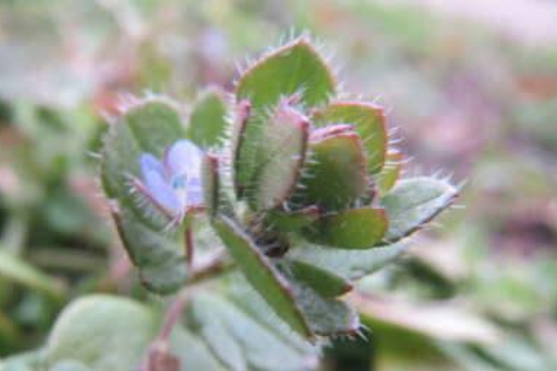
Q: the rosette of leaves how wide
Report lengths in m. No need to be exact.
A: approximately 0.02 metres
